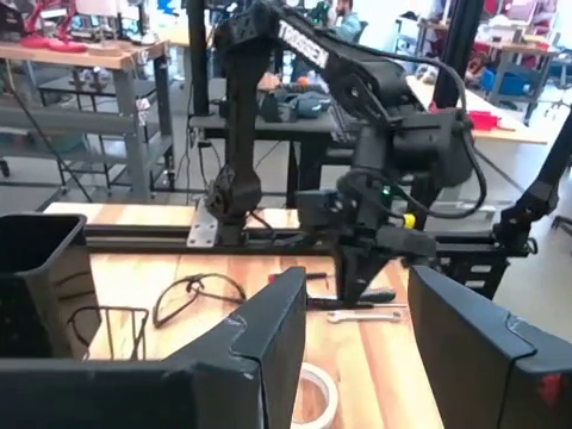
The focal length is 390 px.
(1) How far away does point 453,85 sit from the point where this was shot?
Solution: about 0.610 m
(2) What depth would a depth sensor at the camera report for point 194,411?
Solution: about 0.036 m
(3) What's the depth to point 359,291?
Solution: about 0.431 m
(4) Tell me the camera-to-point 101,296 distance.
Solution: about 0.660 m
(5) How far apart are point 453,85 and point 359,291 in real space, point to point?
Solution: about 0.398 m
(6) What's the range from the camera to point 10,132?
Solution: about 2.339 m
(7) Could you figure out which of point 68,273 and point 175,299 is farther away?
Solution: point 175,299
